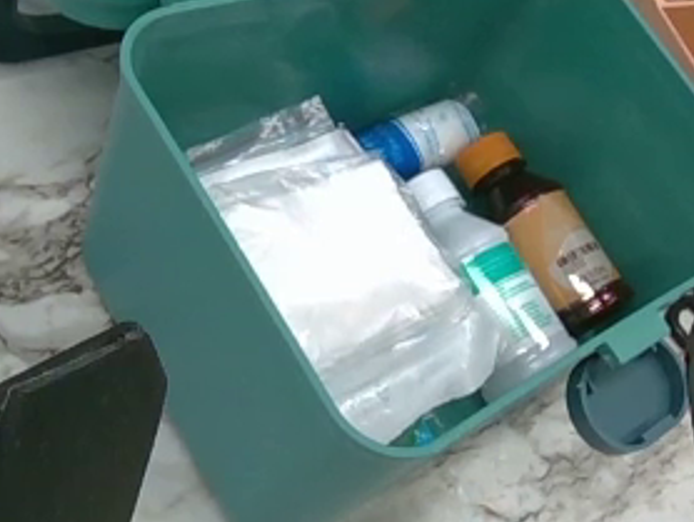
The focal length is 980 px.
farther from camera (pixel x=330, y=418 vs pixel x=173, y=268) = pixel x=173, y=268
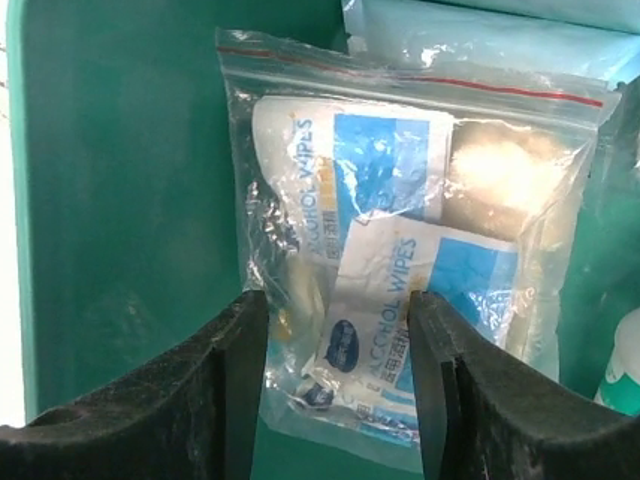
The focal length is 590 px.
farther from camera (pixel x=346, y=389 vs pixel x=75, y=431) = pixel x=346, y=389
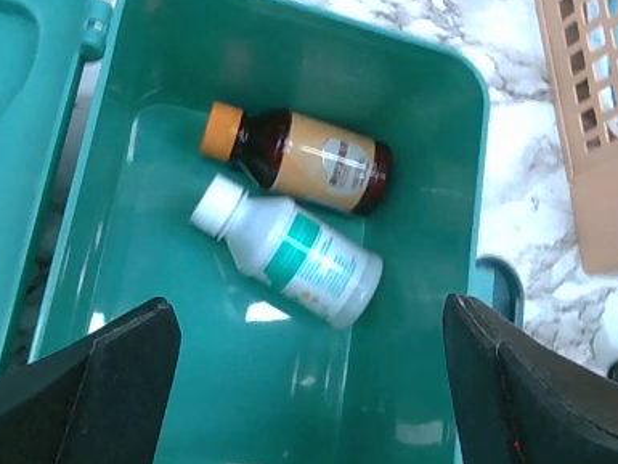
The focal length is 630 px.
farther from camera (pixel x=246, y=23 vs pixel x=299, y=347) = pixel x=299, y=347
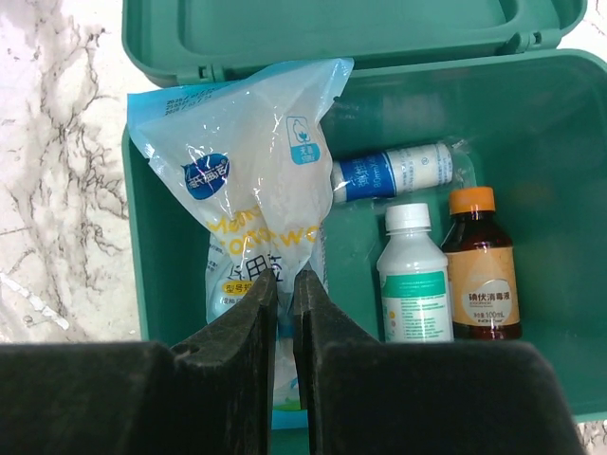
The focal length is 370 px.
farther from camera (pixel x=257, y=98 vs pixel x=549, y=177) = pixel x=549, y=177
